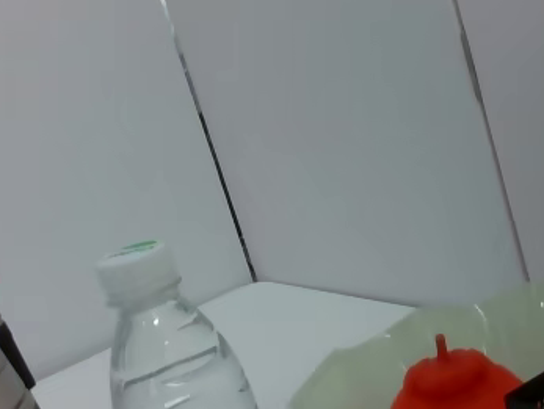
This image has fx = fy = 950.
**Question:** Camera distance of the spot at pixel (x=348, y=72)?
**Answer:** ~0.730 m

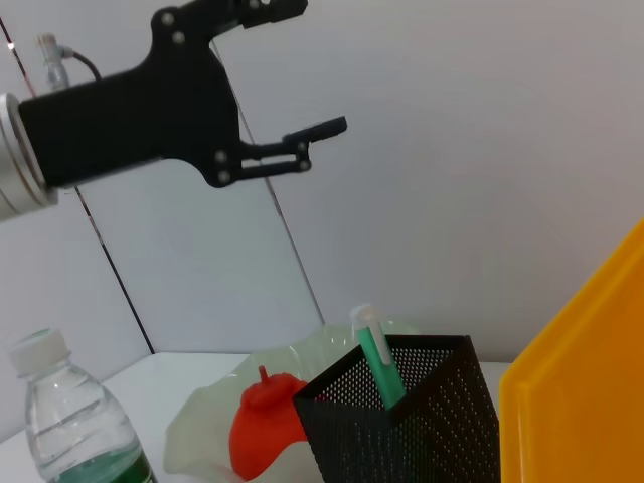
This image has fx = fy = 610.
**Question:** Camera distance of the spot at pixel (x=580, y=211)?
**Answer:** ~0.425 m

